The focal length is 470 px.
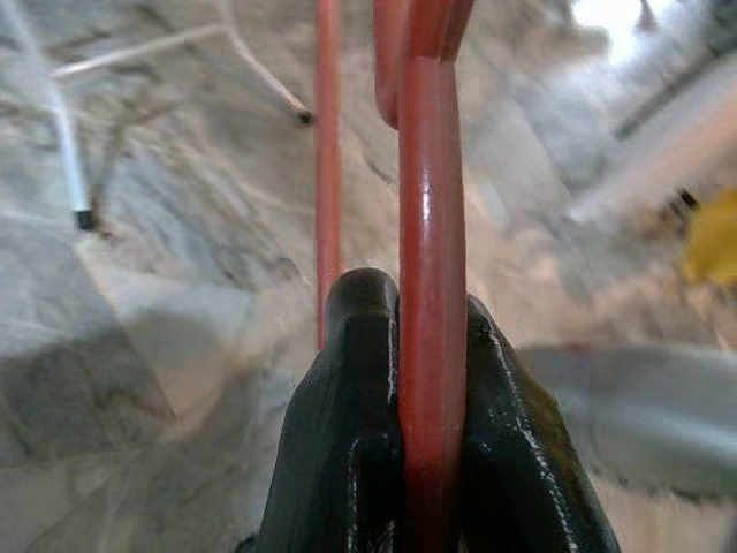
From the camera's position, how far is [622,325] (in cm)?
101.5

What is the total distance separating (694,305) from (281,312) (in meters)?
0.970

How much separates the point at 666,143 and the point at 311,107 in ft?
2.326

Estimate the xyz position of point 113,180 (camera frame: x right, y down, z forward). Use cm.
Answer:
(-46.1, -17.3, 82.6)

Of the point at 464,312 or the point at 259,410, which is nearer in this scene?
the point at 464,312

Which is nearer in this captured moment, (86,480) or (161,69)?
(86,480)

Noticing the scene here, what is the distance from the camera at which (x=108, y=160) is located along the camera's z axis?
83.8cm

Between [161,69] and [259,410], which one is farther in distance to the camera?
[161,69]

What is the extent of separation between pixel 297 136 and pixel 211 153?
0.179 metres

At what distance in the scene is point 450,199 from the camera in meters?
0.061

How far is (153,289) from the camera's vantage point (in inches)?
30.30

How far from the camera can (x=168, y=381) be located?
72.0 centimetres

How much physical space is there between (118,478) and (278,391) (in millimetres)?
250

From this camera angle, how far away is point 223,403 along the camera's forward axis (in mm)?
732

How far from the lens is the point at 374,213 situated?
0.957 m

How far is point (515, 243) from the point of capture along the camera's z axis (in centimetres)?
102.1

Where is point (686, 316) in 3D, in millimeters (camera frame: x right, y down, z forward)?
(728, 89, 1090)

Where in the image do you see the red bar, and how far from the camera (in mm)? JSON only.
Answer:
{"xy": [428, 172], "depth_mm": 61}
